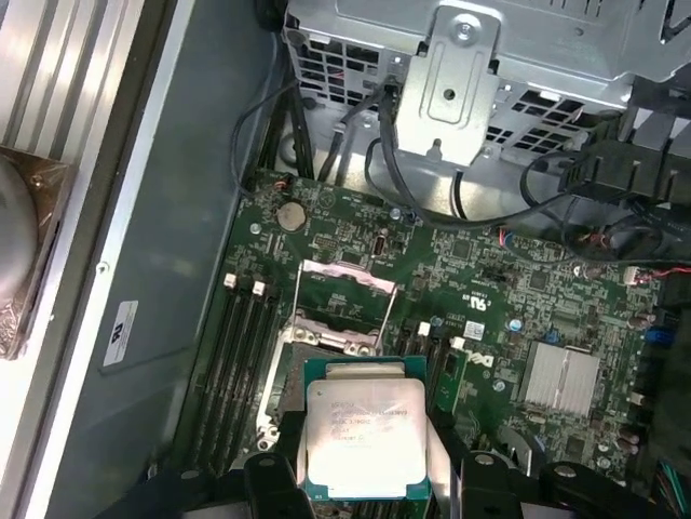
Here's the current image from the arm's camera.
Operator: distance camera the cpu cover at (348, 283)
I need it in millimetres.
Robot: That's 305 millimeters.
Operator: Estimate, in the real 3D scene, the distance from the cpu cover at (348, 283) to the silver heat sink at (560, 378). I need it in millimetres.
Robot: They're about 158 millimeters apart.
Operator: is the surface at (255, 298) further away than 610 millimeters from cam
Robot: no
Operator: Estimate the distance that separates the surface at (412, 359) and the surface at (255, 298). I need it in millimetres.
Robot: They're about 158 millimeters apart.
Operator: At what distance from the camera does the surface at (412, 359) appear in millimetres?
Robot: I'd estimate 168 millimeters.
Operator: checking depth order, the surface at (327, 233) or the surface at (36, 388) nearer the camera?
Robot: Closer: the surface at (36, 388)
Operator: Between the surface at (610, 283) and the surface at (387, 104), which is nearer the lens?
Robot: The surface at (387, 104) is nearer the lens.
